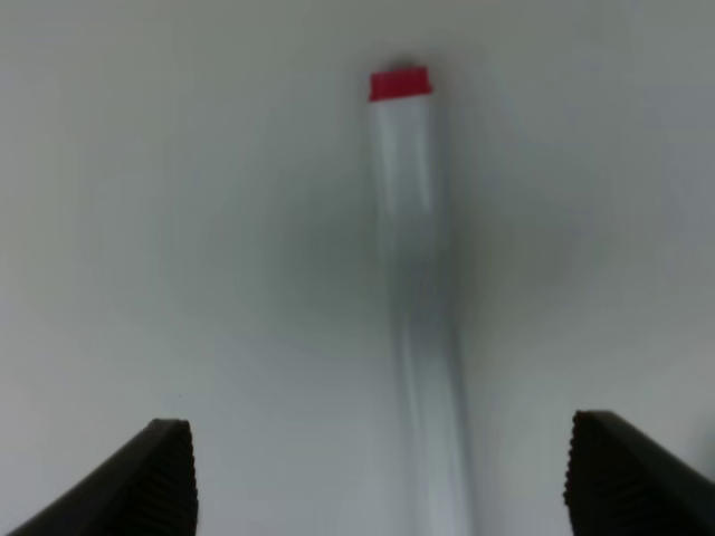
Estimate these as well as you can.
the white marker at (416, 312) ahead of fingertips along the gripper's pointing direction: 5 centimeters
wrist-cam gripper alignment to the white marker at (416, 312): right 1 centimeter; up 0 centimeters
